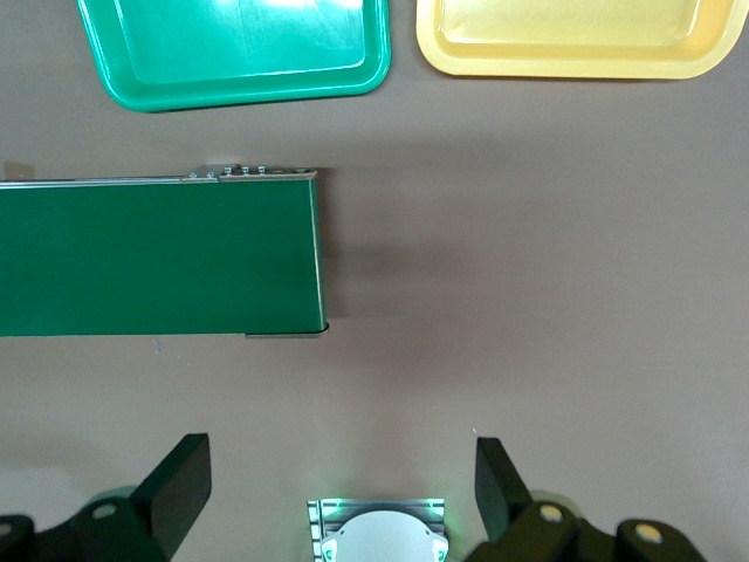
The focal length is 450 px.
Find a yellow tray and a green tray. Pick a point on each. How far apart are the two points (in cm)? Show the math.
Yellow tray: pixel (469, 38), depth: about 39.1 cm
Green tray: pixel (185, 53), depth: about 40.1 cm
Offset across the image: about 25.2 cm
Depth offset = 40.1 - 39.1 = 1.0 cm
Total distance = sqrt(offset across the image^2 + depth offset^2) = sqrt(25.2^2 + 1.0^2) = 25.2 cm
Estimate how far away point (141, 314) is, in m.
0.434
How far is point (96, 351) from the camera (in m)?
0.542
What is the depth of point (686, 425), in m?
0.576
